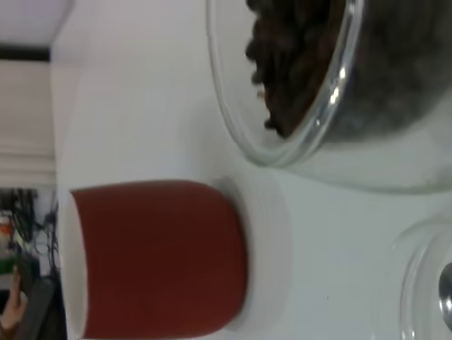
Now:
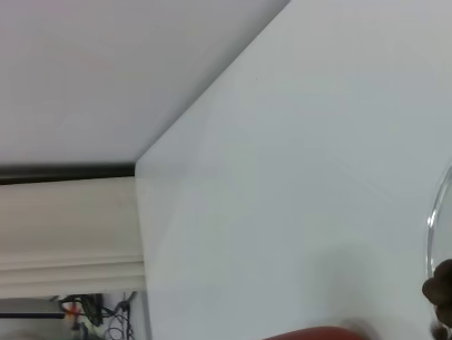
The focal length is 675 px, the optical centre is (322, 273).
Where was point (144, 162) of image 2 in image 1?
[57, 45]
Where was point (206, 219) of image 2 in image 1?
[105, 95]
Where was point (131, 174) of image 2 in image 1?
[47, 59]
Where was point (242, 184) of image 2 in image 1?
[134, 48]
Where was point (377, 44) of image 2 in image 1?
out of view
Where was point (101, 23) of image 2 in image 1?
out of view
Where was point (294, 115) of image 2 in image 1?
out of view
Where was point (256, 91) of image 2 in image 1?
out of view
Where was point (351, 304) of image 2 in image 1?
[219, 164]
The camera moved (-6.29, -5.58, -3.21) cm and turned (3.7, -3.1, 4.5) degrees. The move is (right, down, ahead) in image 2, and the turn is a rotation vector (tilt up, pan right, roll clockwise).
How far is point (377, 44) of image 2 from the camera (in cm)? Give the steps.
In image 1: out of view, so can't triangulate
Depth ≈ 38.7 cm
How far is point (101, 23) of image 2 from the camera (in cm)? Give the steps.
In image 1: out of view, so can't triangulate
Depth ≈ 51.4 cm
